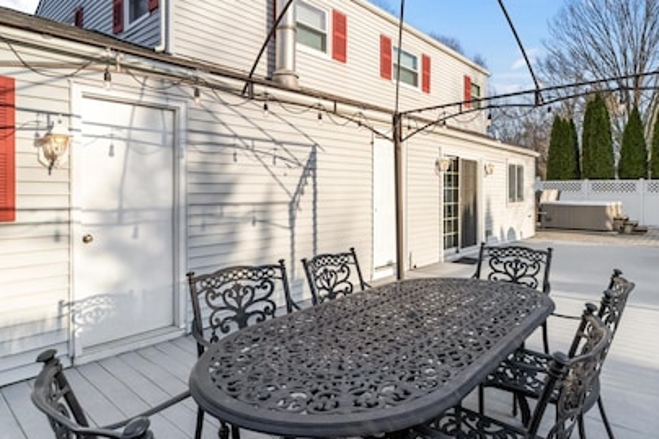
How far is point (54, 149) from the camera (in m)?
3.379
